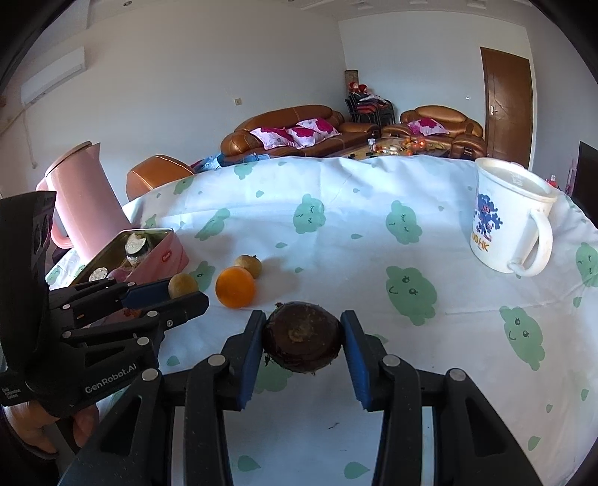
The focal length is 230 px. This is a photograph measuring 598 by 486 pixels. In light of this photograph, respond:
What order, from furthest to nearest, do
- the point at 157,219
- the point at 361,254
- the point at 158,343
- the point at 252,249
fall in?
the point at 157,219
the point at 252,249
the point at 361,254
the point at 158,343

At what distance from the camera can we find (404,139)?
180.0 centimetres

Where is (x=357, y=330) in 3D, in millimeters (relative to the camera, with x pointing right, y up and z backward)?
(25, -32, -97)

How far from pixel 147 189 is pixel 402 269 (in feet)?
4.52

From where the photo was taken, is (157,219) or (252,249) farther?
(157,219)

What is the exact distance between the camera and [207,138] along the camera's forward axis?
225.4 centimetres

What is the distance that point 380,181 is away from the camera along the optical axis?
279 mm

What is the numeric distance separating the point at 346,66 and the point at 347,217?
4745mm

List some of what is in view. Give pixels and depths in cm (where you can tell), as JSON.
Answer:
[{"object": "pink jug", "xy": [84, 198]}, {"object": "white mug", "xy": [508, 221]}, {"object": "dark brown round fruit", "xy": [302, 337], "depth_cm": 10.1}]

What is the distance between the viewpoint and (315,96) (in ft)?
10.00

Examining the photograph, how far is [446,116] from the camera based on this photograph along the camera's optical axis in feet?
7.96

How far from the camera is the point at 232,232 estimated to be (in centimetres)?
30.3

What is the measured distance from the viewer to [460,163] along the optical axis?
0.834ft

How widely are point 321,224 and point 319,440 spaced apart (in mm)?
237

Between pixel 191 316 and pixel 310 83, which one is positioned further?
pixel 310 83

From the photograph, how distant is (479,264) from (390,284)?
11.0 cm

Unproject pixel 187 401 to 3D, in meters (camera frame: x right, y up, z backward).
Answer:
(-0.035, -0.044, -0.054)

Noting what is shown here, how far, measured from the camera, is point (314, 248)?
0.816 ft
